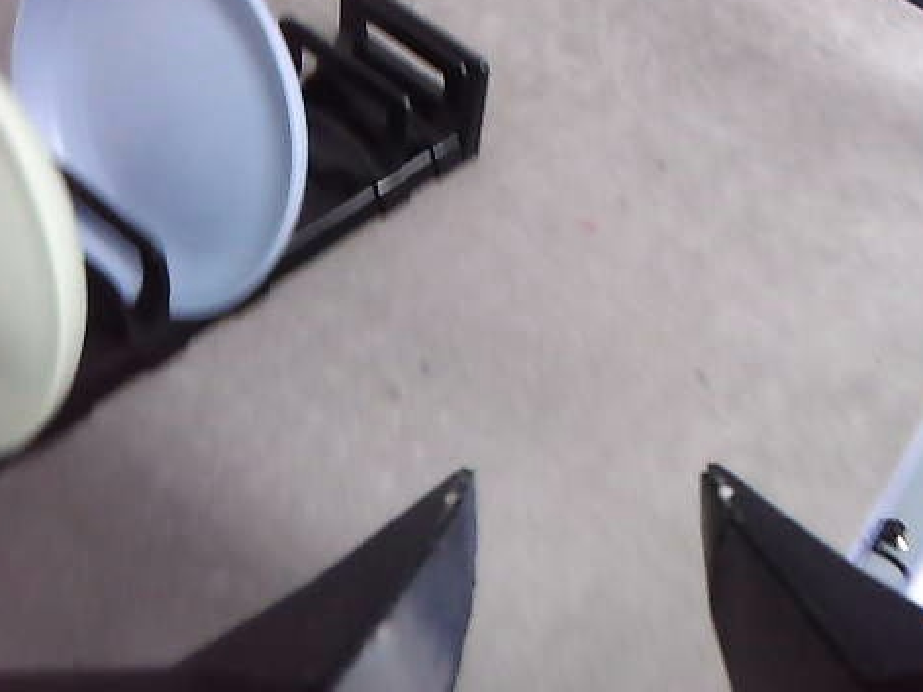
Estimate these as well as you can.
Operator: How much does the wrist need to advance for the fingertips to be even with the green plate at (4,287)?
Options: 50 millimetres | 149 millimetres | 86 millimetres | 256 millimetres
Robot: 256 millimetres
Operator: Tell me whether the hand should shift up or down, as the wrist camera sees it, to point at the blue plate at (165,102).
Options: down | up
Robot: up
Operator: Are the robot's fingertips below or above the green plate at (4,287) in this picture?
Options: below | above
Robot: below
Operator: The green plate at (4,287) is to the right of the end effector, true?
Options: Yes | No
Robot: No
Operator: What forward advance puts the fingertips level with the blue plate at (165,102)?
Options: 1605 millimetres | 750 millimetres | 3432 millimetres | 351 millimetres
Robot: 351 millimetres
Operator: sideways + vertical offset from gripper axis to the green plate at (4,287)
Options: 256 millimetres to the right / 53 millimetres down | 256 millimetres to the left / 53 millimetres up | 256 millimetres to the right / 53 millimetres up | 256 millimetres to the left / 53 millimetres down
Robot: 256 millimetres to the left / 53 millimetres down
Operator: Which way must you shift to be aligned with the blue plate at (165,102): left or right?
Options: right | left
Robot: left
